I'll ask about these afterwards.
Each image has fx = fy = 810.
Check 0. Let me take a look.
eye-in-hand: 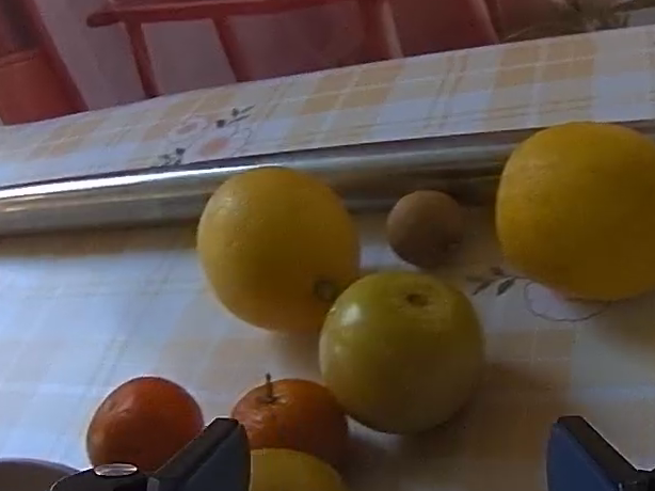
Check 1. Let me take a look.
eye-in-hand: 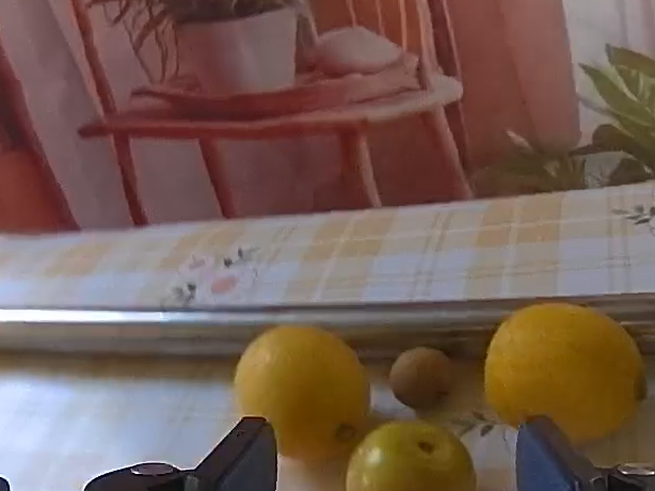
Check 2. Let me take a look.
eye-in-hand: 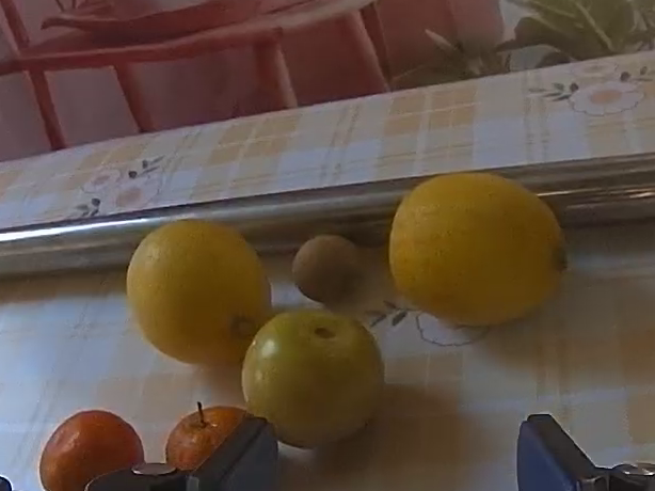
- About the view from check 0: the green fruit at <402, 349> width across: 4.7 centimetres
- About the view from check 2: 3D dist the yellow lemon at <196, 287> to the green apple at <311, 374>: 6.5 centimetres
